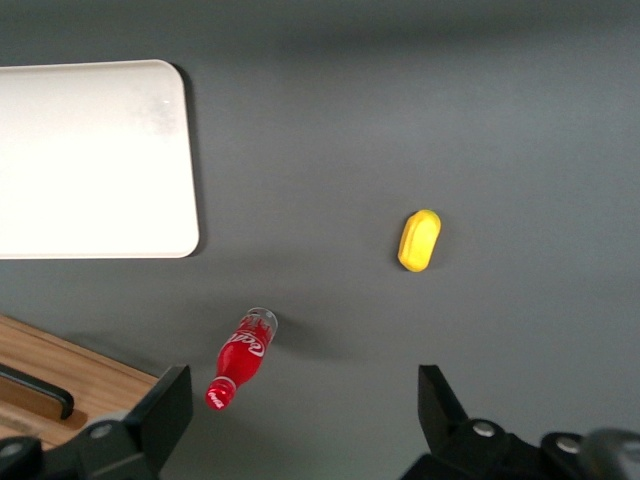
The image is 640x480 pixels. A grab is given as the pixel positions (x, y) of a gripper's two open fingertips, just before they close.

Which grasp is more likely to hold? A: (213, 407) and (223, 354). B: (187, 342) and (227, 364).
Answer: A

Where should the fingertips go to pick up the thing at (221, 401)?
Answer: [[205, 372], [245, 392]]

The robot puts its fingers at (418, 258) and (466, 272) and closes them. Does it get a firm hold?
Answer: No

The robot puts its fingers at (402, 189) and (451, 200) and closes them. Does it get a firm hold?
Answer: No

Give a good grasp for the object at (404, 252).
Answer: [[395, 231], [436, 244]]

